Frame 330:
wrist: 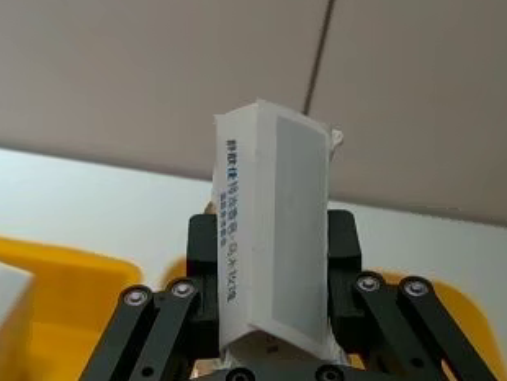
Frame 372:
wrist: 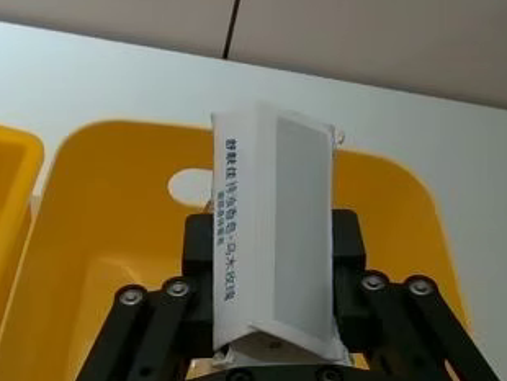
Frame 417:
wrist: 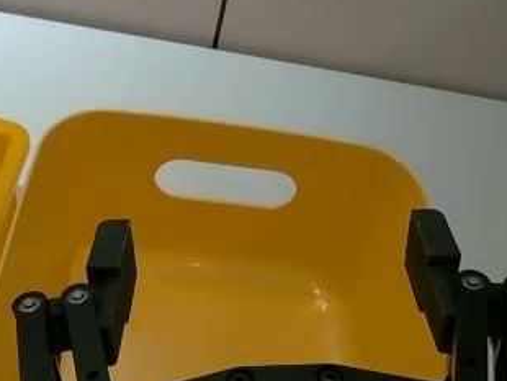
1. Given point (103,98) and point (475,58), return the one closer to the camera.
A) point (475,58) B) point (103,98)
B) point (103,98)
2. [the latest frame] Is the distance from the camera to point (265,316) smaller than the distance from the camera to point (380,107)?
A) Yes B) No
A) Yes
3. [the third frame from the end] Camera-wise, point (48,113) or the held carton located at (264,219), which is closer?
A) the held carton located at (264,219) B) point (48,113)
A) the held carton located at (264,219)
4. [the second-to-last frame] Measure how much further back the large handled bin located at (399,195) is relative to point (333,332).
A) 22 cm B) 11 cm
A) 22 cm
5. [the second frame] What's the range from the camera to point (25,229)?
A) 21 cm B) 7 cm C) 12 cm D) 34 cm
D) 34 cm
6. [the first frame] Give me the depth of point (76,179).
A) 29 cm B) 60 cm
B) 60 cm
